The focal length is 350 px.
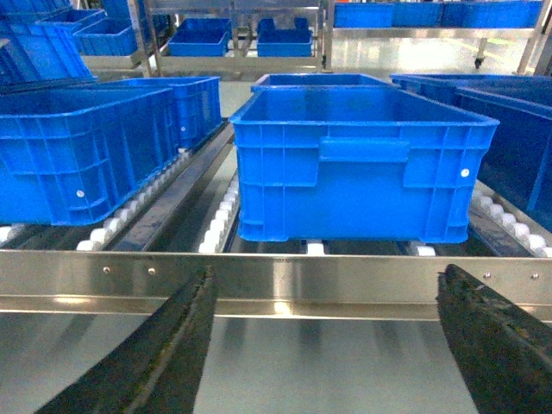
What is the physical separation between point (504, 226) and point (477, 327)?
21.33 inches

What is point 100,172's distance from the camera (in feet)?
1.705

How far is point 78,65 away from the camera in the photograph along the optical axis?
1.063 meters

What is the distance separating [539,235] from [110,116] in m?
0.679

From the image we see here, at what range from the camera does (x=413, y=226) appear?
1.496 ft

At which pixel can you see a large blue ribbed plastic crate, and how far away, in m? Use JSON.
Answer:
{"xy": [359, 163], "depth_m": 0.418}

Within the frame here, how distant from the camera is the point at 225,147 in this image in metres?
1.010

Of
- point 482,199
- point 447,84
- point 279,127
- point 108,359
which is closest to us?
point 108,359

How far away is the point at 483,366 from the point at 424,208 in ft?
1.291

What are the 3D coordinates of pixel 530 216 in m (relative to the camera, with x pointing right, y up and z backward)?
(0.404, -0.002, -0.559)

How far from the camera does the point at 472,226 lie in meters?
0.476

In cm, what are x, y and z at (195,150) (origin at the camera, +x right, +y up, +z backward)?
(-23.8, 17.5, -94.0)

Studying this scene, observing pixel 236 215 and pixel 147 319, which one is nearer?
pixel 147 319

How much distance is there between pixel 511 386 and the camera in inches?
2.73

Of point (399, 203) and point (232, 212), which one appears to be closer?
point (399, 203)

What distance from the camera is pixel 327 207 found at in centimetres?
44.6

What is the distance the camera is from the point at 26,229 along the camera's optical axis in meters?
0.527

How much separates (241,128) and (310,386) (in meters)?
0.547
